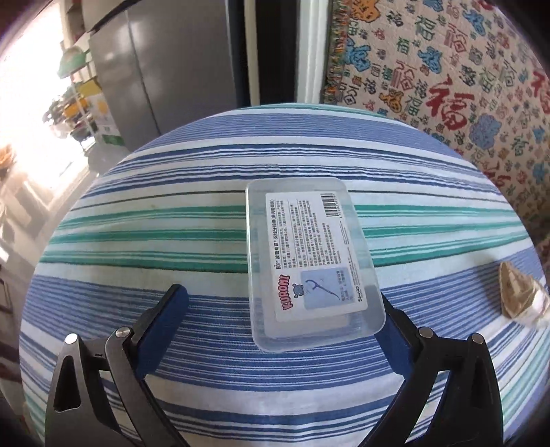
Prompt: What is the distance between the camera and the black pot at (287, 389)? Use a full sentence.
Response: This photo doesn't show any black pot.

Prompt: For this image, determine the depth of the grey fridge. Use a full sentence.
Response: The camera sees the grey fridge at a depth of 0.410 m.

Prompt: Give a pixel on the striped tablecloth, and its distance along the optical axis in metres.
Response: (172, 220), 0.129 m

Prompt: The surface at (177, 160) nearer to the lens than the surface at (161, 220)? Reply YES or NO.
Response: NO

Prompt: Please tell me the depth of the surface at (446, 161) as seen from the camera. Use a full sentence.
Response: The surface at (446, 161) sits 0.174 m from the camera.

